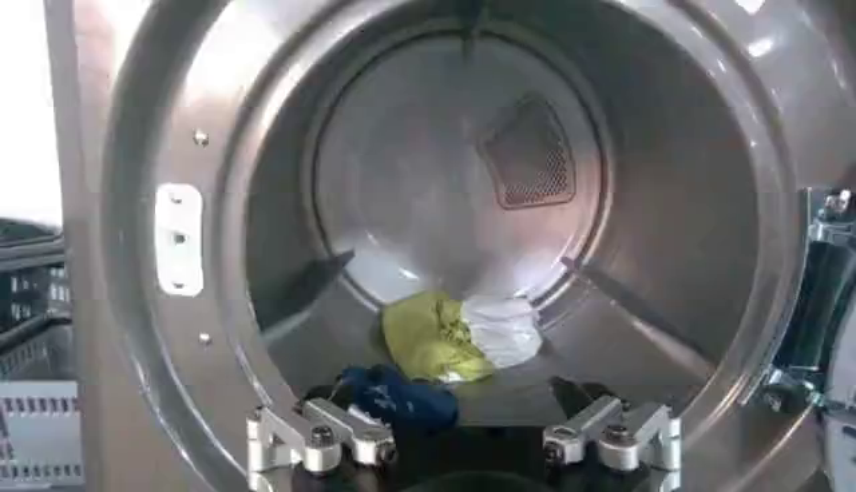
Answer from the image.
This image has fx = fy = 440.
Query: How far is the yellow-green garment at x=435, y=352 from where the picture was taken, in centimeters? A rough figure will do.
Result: Approximately 8cm
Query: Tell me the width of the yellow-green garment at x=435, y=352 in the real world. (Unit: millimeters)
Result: Approximately 15mm
